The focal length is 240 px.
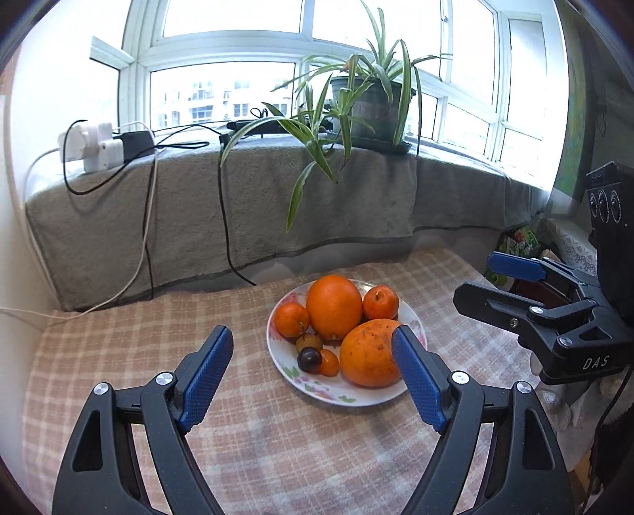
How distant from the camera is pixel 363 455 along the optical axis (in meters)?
0.165

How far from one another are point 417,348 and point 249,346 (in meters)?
0.218

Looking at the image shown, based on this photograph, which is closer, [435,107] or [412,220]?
[412,220]

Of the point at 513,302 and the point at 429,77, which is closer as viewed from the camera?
the point at 513,302

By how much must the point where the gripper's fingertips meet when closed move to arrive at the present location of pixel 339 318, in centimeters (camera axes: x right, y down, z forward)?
(2.8, 2.3, 11.7)

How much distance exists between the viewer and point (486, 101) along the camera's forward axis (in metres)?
1.158

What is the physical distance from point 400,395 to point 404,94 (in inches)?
14.78

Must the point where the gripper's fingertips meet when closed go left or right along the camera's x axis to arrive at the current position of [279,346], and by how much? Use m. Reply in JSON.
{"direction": "left", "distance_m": 0.033}

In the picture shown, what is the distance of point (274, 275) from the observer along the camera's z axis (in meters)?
0.396

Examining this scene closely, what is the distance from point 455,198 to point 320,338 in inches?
16.11

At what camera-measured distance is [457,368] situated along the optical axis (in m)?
0.242

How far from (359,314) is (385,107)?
30.2cm

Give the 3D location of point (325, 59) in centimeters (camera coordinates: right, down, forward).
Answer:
(5.9, -90.5, 80.0)

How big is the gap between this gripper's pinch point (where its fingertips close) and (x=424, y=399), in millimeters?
72

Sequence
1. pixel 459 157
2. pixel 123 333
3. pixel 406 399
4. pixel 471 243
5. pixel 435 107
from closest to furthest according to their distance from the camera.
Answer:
pixel 406 399 < pixel 123 333 < pixel 459 157 < pixel 471 243 < pixel 435 107

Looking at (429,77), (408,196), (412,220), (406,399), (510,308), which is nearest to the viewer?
(510,308)

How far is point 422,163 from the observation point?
370 millimetres

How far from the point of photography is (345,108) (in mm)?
206

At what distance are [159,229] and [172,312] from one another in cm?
11.5

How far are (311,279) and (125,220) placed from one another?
0.291 meters

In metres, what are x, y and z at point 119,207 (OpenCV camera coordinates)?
(-0.250, -0.072, 0.236)

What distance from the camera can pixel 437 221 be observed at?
1.524 ft

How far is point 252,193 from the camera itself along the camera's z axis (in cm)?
30.5

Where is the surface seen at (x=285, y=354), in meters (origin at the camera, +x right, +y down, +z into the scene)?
(-0.027, 0.093, 0.234)

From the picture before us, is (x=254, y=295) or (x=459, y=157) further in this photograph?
(x=459, y=157)

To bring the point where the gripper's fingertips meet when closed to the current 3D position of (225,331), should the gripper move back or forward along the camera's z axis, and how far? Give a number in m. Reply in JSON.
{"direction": "back", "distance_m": 0.022}

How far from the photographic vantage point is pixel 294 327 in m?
0.241
